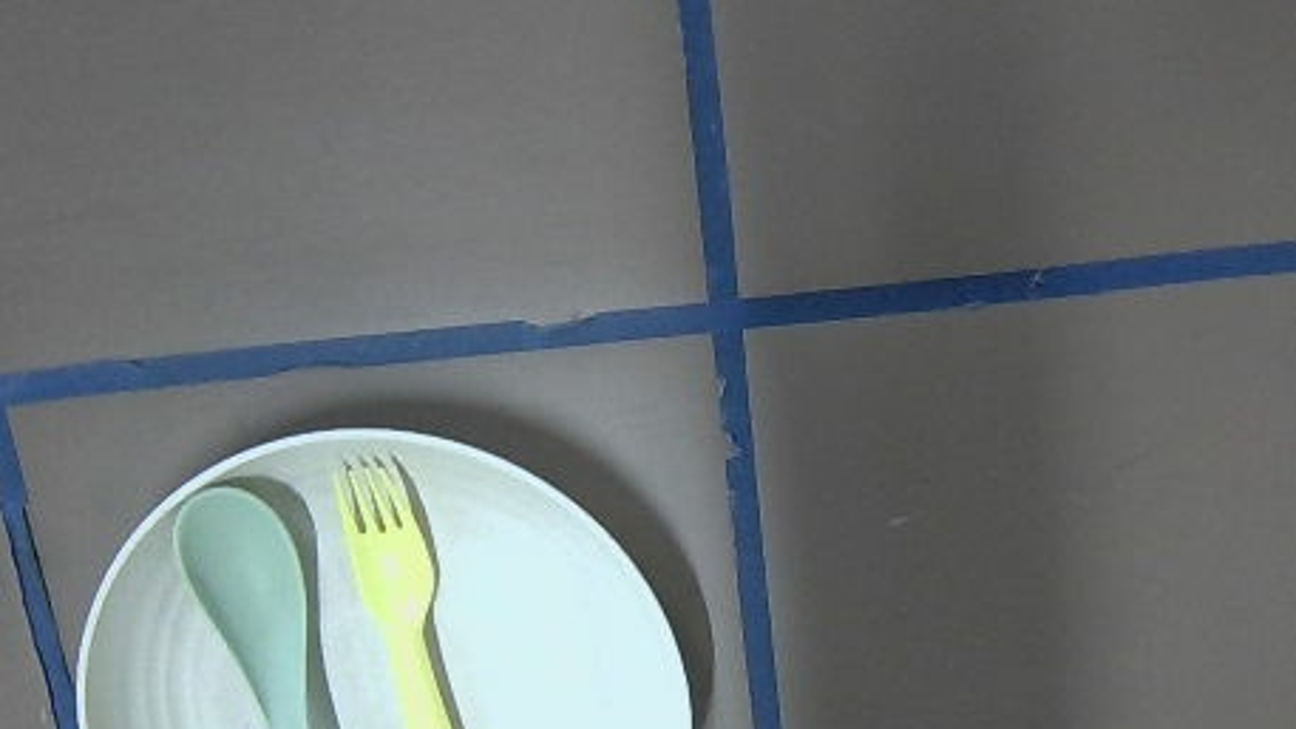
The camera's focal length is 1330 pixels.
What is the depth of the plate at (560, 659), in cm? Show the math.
True span ~ 20.2 cm
Edge pixels: (80, 703), (690, 703)
Apparent span = 690 - 80 = 610 px
Distance = focal length * true span / apparent span = 1330 * 20.2 / 610 = 44.0 cm
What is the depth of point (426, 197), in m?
0.41
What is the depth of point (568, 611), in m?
0.45
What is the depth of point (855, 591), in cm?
45.1
